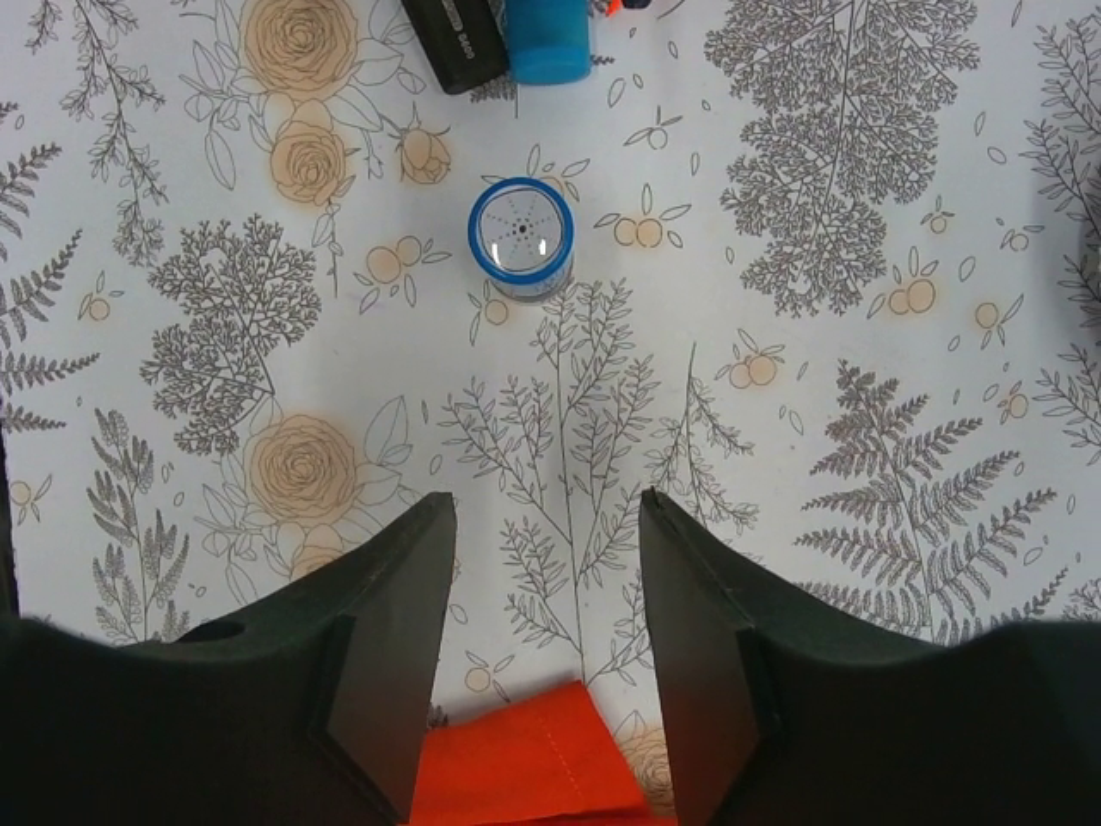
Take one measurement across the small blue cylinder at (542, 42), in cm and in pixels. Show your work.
True size ≈ 2.6 cm
Edge pixels: (506, 42), (589, 42)
Size in the image = 589 - 506 = 83 px
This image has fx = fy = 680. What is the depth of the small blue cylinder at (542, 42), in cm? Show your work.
Distance from the camera = focal length * true size / size in the image = 680 * 2.6 / 83 = 21.3 cm
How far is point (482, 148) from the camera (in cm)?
22.9
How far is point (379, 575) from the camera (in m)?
0.095
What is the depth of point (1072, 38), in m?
0.223
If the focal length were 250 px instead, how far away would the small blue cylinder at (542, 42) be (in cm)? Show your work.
Distance from the camera = focal length * true size / size in the image = 250 * 2.6 / 83 = 7.8 cm
